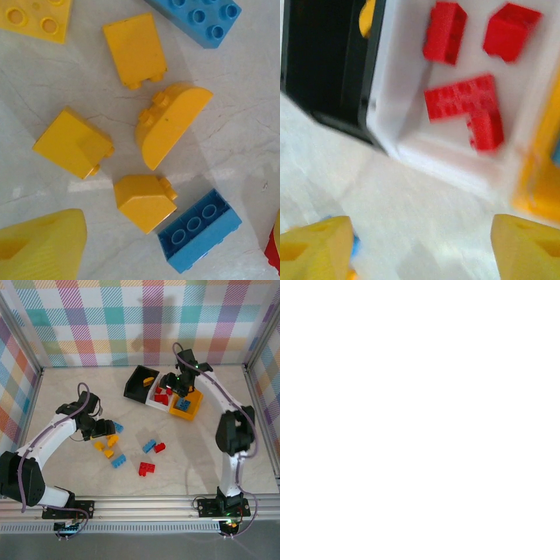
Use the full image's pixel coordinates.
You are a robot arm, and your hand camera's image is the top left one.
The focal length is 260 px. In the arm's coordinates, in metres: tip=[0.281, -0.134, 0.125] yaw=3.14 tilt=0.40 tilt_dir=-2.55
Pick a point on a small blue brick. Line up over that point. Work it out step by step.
Small blue brick: pixel (199, 229)
Going straight down, the gripper lands at: (136, 149)
Gap right in the image ≈ 0.046 m
Gap up in the image ≈ -0.072 m
Image right, in the arm's axes = (cos(yaw), sin(yaw)) = (cos(3.14), sin(3.14)) = (-1.000, 0.002)
Image up, in the arm's axes = (-sin(yaw), cos(yaw)) = (-0.002, -1.000)
Move = gap right × image right + gap up × image up = 0.046 × (-1.000, 0.002) + (-0.072) × (-0.002, -1.000) = (-0.046, 0.072) m
Goal = tip + move = (0.281, -0.134) + (-0.046, 0.072) = (0.235, -0.062) m
Length of the move = √((-0.046)² + 0.072²) = 0.085 m
Lined up to begin with (within 0.02 m)? 0.085 ≥ 0.02, so no
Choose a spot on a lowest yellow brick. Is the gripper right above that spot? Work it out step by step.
Lowest yellow brick: pixel (143, 199)
Going straight down, the gripper lands at: (136, 149)
Gap right in the image ≈ 0.002 m
Gap up in the image ≈ -0.032 m
Image right, in the arm's axes = (cos(yaw), sin(yaw)) = (cos(3.14), sin(3.14)) = (-1.000, 0.002)
Image up, in the arm's axes = (-sin(yaw), cos(yaw)) = (-0.002, -1.000)
Move = gap right × image right + gap up × image up = 0.002 × (-1.000, 0.002) + (-0.032) × (-0.002, -1.000) = (-0.002, 0.032) m
Goal = tip + move = (0.281, -0.134) + (-0.002, 0.032) = (0.279, -0.102) m
Length of the move = √((-0.002)² + 0.032²) = 0.032 m
Lined up (within 0.02 m)? 0.032 ≥ 0.02, so no
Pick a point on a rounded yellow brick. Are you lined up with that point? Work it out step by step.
Rounded yellow brick: pixel (169, 123)
Going straight down, the gripper lands at: (136, 149)
Gap right in the image ≈ 0.020 m
Gap up in the image ≈ 0.019 m
Image right, in the arm's axes = (cos(yaw), sin(yaw)) = (cos(3.14), sin(3.14)) = (-1.000, 0.002)
Image up, in the arm's axes = (-sin(yaw), cos(yaw)) = (-0.002, -1.000)
Move = gap right × image right + gap up × image up = 0.020 × (-1.000, 0.002) + 0.019 × (-0.002, -1.000) = (-0.020, -0.019) m
Goal = tip + move = (0.281, -0.134) + (-0.020, -0.019) = (0.261, -0.153) m
Length of the move = √((-0.020)² + (-0.019)²) = 0.028 m
Lined up (within 0.02 m)? 0.028 ≥ 0.02, so no
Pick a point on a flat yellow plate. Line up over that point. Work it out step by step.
Flat yellow plate: pixel (16, 0)
Going straight down, the gripper lands at: (136, 149)
Gap right in the image ≈ -0.058 m
Gap up in the image ≈ 0.088 m
Image right, in the arm's axes = (cos(yaw), sin(yaw)) = (cos(3.14), sin(3.14)) = (-1.000, 0.002)
Image up, in the arm's axes = (-sin(yaw), cos(yaw)) = (-0.002, -1.000)
Move = gap right × image right + gap up × image up = -0.058 × (-1.000, 0.002) + 0.088 × (-0.002, -1.000) = (0.058, -0.088) m
Goal = tip + move = (0.281, -0.134) + (0.058, -0.088) = (0.339, -0.222) m
Length of the move = √(0.058² + (-0.088)²) = 0.105 m
Lined up to begin with (within 0.02 m)? 0.105 ≥ 0.02, so no
